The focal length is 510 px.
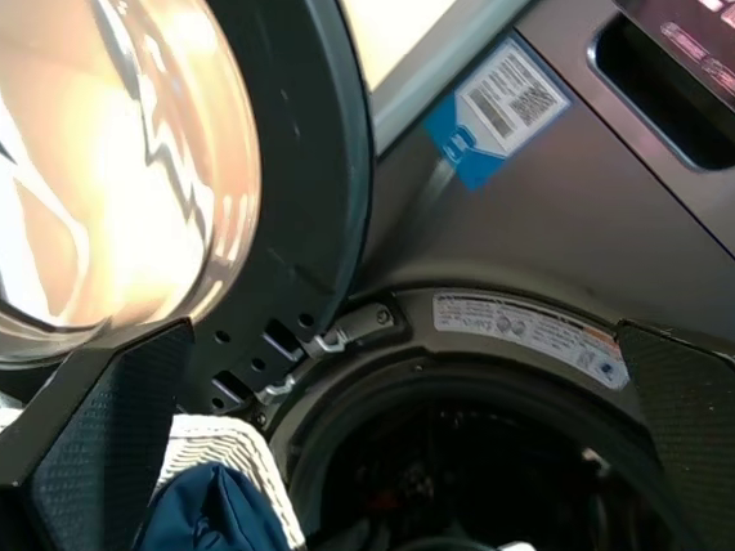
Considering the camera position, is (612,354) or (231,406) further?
(231,406)

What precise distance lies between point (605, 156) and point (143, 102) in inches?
9.13

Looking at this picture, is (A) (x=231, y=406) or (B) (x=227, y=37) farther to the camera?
(A) (x=231, y=406)

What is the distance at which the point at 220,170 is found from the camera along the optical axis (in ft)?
0.861

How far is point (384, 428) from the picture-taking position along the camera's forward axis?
0.346 m

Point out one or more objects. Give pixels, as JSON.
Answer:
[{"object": "glass door", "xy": [131, 139]}]

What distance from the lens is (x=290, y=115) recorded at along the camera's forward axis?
234 millimetres

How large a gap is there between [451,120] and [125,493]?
9.48 inches

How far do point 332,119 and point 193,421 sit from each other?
22.4 centimetres

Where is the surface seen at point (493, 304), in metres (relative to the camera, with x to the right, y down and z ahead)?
(0.067, 0.016, 0.272)

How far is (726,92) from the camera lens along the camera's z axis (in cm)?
21.4

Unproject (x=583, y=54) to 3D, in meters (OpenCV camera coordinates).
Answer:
(0.100, -0.102, 0.237)

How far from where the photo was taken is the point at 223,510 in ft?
1.014

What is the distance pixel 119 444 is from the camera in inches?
3.07

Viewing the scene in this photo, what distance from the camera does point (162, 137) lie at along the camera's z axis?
266mm

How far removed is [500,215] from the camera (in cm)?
26.5

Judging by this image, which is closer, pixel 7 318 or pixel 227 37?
pixel 227 37

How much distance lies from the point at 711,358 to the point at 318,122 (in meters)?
0.190
